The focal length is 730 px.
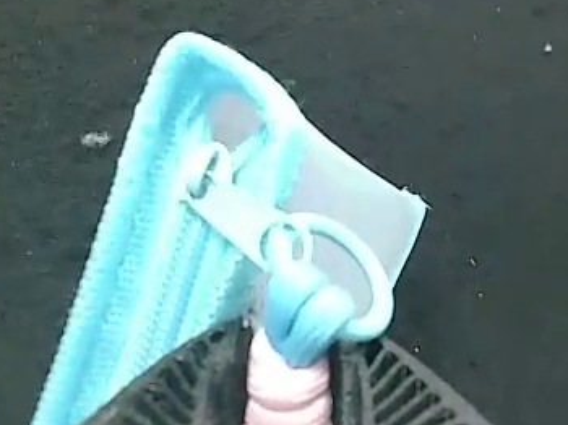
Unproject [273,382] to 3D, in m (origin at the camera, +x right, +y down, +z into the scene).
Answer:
(-0.002, 0.030, 0.128)

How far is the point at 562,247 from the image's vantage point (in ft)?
1.22

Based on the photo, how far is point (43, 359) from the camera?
0.29 metres

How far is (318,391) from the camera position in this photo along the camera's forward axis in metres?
0.13

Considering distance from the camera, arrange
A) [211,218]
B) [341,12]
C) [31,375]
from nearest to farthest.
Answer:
[211,218]
[31,375]
[341,12]

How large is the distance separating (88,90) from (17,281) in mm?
94

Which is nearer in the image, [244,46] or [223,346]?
[223,346]

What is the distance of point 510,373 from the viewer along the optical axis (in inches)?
13.24

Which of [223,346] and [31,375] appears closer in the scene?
[223,346]

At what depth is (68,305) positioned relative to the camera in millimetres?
303

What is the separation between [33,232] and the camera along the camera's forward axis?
312mm

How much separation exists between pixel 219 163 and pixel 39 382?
172 mm

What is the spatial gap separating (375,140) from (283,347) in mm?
254

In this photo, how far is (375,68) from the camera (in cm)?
38.9

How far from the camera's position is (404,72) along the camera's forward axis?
392mm

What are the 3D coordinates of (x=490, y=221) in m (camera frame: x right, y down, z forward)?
(0.106, 0.005, 0.367)

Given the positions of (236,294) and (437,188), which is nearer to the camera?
(236,294)

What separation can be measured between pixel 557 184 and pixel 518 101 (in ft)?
0.17

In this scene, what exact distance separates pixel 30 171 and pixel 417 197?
6.96 inches

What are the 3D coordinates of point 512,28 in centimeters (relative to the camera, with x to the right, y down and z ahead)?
(13.5, -10.9, 42.4)

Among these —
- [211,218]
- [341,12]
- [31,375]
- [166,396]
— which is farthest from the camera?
[341,12]

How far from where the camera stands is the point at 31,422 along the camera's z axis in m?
0.28

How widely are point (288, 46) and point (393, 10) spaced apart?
71mm
